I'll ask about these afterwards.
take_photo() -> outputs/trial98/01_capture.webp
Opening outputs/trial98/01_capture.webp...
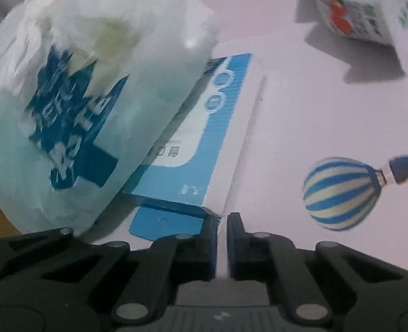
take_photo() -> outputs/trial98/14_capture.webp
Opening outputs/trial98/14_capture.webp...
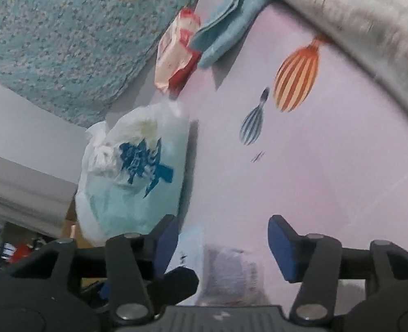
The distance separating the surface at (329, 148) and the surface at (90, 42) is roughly 77.7 inches.
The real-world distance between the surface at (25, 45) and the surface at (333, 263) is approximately 88.7 inches.
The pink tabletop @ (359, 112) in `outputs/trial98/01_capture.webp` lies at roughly 6.4 inches from the camera.
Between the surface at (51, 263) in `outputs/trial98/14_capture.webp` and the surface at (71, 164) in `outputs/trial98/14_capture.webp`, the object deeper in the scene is the surface at (71, 164) in `outputs/trial98/14_capture.webp`.
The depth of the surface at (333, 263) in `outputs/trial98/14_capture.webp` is 3.0 inches.
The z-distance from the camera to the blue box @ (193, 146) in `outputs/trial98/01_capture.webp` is 7.2 inches.
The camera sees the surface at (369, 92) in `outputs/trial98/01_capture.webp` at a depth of 6.4 inches.
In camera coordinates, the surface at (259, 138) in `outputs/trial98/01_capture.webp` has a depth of 7.6 inches.
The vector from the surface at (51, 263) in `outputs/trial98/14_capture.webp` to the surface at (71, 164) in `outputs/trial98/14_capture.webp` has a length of 78.4 inches.
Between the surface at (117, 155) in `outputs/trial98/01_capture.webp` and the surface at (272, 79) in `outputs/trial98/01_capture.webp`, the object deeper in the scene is the surface at (272, 79) in `outputs/trial98/01_capture.webp`.
